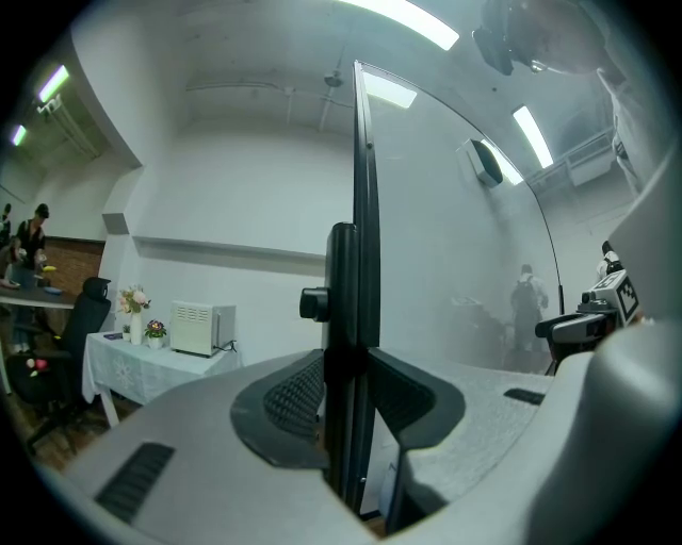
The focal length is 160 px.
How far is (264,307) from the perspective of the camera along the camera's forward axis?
1.176 metres

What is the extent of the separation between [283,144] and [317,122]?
0.527m

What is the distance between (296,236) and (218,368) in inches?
42.40

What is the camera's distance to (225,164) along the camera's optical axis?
119.1 cm

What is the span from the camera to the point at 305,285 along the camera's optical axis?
1301 millimetres

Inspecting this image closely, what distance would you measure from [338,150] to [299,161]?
0.498m

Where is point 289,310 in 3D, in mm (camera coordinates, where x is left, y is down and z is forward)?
(454, 328, 1226)

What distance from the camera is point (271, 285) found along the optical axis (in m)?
1.221

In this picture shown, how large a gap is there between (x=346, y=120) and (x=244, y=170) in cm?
129.7

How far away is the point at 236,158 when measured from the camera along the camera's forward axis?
4.049ft

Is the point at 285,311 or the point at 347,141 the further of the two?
the point at 347,141

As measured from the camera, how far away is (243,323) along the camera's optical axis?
43.37 inches

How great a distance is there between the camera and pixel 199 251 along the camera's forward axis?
1.081m

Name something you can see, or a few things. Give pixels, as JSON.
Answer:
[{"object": "cloth-covered table", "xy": [149, 366]}]

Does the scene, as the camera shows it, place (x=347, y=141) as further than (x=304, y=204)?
Yes

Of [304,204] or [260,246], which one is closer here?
[260,246]

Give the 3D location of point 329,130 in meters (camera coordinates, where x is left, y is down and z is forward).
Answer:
(0.204, -1.721, 1.623)

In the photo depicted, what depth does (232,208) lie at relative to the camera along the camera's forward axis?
3.799 ft
